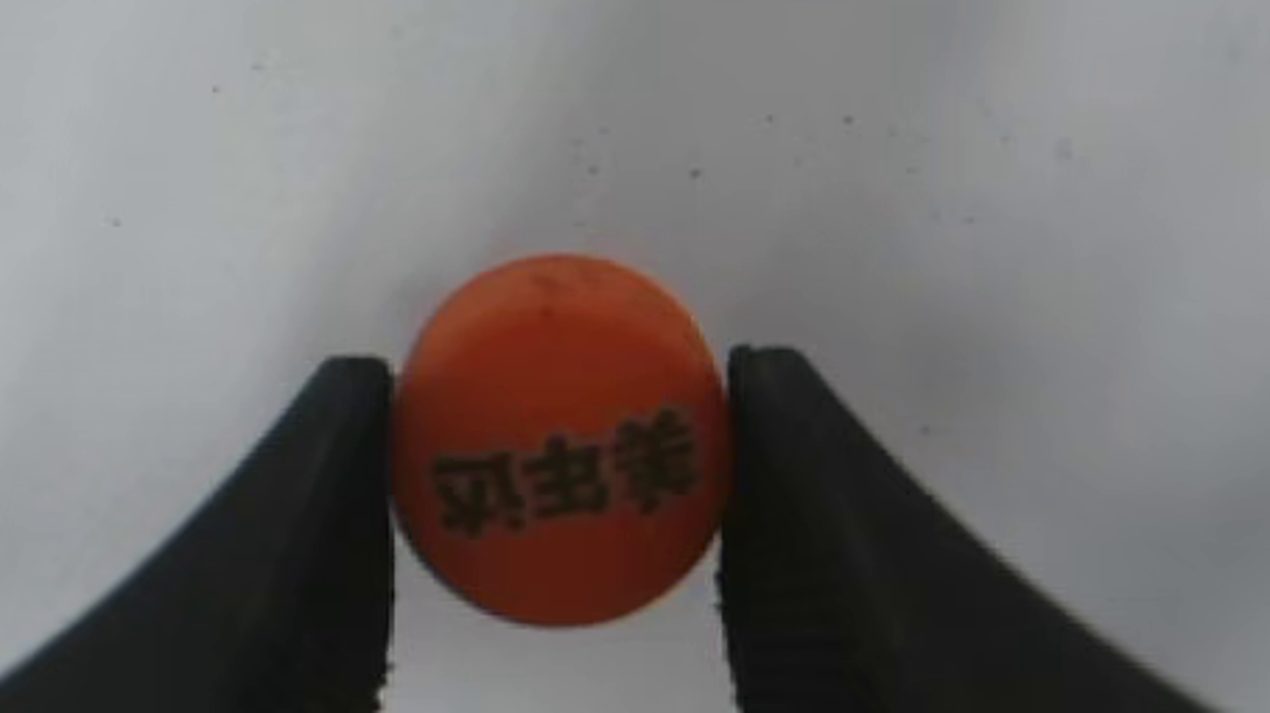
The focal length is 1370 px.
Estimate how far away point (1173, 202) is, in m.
0.144
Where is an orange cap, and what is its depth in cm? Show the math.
Position in the image: (558, 437)
Edges: (560, 255), (560, 627)
Size in pixels = 627 − 255 = 372 px
True size ≈ 3.0 cm
Distance from the camera = focal length × true size / size in pixels = 1370 × 3.0 / 372 = 11.0 cm
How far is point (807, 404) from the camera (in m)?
0.106
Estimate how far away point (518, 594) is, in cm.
11.1
